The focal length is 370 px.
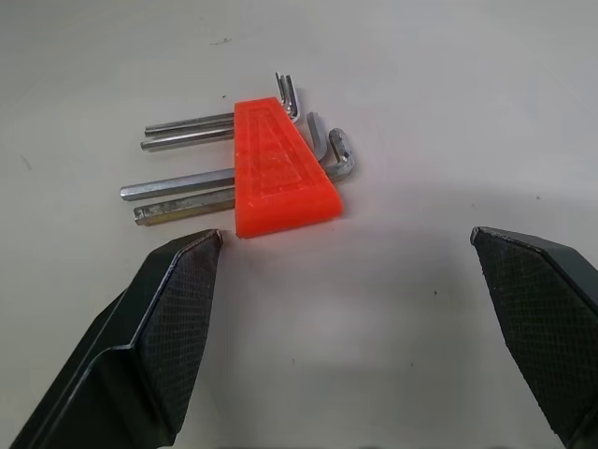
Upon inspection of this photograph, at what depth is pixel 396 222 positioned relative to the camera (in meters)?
0.110

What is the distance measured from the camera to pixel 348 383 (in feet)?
0.290

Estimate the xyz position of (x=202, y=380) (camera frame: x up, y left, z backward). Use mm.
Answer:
(-37, 22, -88)

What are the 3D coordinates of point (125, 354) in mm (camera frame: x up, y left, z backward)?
(-20, 26, -57)

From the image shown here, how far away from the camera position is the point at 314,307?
0.098m

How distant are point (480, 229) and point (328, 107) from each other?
0.068 m

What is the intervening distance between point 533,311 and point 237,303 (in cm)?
6.8

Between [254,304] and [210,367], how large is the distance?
19mm

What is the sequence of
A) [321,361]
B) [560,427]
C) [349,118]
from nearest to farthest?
[560,427]
[321,361]
[349,118]

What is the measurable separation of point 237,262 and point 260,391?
3.4 centimetres

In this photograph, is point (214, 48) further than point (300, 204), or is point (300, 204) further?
point (214, 48)

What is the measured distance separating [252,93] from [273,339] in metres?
0.087

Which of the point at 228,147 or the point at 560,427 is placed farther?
the point at 228,147

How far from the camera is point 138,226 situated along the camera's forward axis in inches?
4.27

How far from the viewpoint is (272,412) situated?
8.5cm

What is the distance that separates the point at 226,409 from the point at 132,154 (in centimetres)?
8.3

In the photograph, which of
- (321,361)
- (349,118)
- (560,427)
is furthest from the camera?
(349,118)

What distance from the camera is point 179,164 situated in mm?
119

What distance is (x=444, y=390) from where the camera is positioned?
8.4 centimetres

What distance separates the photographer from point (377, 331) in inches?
3.71

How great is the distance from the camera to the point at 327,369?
0.090m

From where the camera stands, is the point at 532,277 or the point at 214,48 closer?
the point at 532,277

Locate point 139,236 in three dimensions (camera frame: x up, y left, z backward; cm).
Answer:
(-0.3, 4.5, -10.7)
